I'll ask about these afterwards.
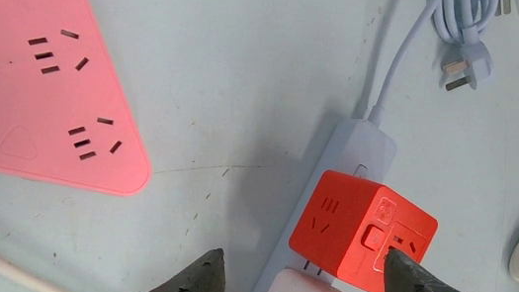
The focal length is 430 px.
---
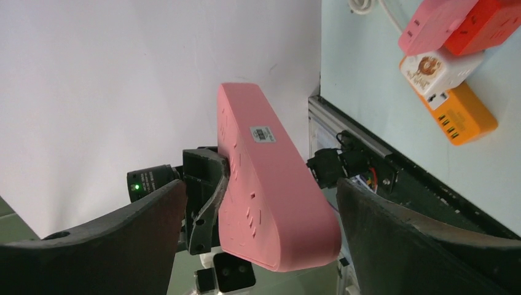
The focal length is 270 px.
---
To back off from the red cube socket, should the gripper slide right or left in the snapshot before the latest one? Left
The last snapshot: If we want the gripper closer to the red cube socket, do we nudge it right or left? Right
